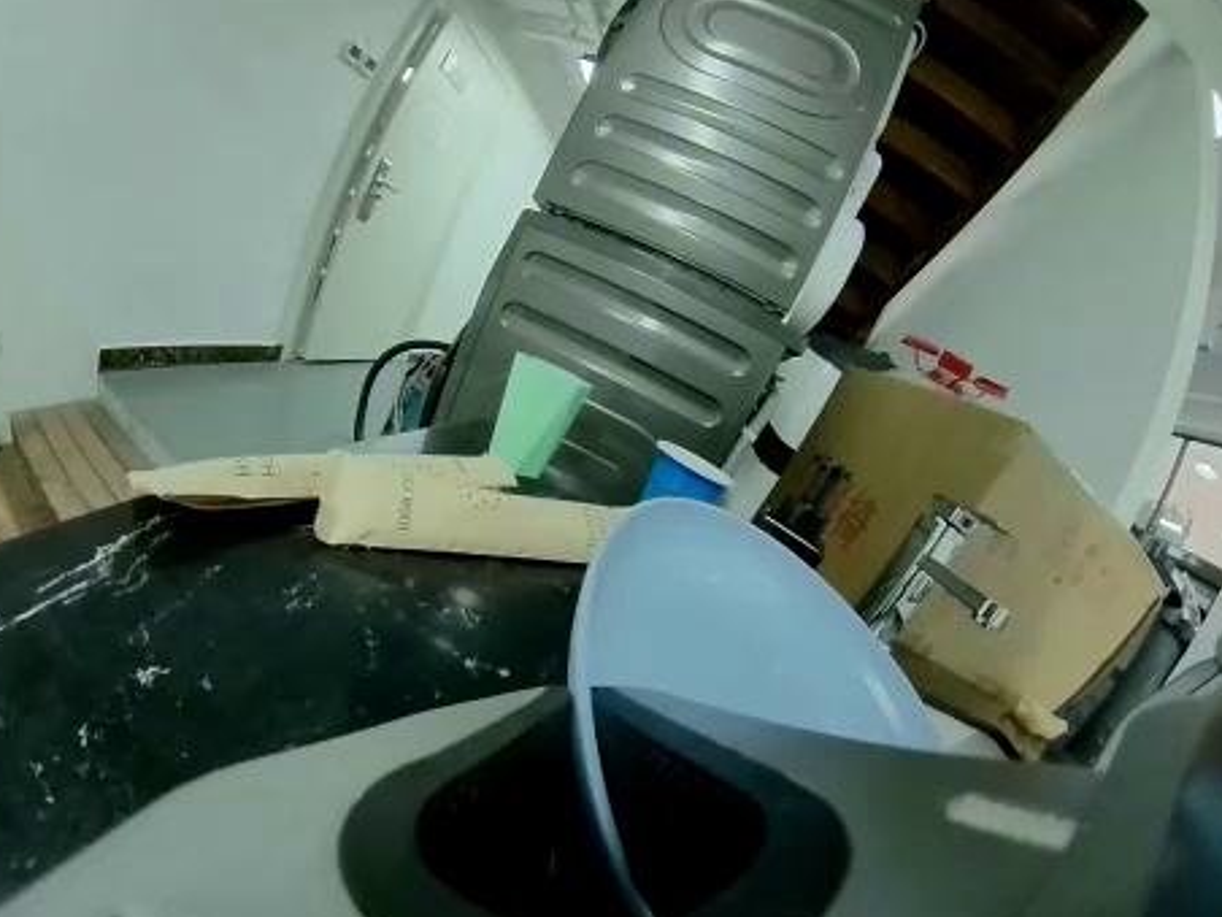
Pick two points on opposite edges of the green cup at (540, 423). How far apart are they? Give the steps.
True span ≈ 5.5 cm
Edges: (502, 404), (562, 435)
Apparent span = √((562 − 502)² + (435 − 404)²) = 68 px
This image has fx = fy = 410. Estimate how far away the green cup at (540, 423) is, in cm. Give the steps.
Distance = focal length × true span / apparent span = 410 × 5.5 / 68 = 33.2 cm
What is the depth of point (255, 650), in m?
0.11
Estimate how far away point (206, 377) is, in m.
1.37
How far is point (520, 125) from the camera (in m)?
2.29
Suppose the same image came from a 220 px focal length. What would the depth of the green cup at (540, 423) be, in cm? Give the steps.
Distance = focal length × true span / apparent span = 220 × 5.5 / 68 = 17.8 cm
